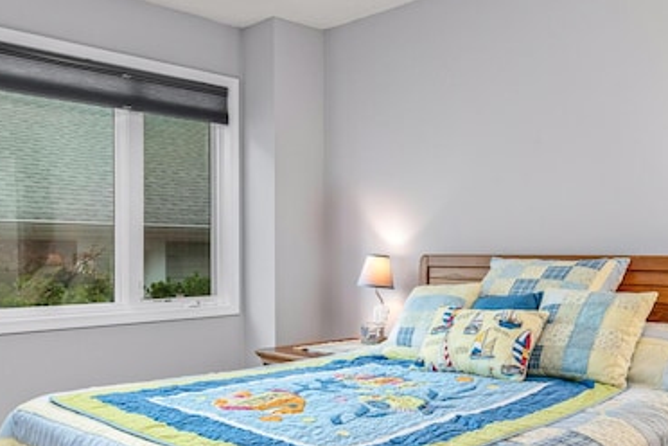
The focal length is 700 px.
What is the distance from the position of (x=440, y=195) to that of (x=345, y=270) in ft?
2.94

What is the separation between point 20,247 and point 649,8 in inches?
130

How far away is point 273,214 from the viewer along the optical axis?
4375 mm

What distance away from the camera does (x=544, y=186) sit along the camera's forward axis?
3.48 meters

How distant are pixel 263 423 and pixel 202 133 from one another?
2942 mm

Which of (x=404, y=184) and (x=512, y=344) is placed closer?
(x=512, y=344)

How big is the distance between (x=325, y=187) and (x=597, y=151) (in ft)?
6.20

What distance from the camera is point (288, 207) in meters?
4.44

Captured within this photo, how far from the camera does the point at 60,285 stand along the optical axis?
3890 mm

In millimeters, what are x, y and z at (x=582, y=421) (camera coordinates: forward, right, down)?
(1987, 730, 583)

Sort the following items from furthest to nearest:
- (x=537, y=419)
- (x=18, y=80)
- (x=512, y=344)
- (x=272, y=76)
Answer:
(x=272, y=76) → (x=18, y=80) → (x=512, y=344) → (x=537, y=419)

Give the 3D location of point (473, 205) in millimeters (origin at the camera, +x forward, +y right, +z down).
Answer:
(3803, 760, -88)

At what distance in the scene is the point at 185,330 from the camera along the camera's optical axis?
4.32m

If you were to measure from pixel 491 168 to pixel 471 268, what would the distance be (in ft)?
1.80

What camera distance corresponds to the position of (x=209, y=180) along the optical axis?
15.2 ft

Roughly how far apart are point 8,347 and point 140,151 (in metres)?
1.36

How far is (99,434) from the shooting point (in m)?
1.94

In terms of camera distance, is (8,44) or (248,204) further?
(248,204)

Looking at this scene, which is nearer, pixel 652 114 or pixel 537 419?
pixel 537 419

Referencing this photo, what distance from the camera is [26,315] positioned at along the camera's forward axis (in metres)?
3.72

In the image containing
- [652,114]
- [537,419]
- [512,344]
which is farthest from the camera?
[652,114]

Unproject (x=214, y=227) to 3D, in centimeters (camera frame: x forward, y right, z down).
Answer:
(462, -79, 4)

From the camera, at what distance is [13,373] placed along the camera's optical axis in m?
3.59
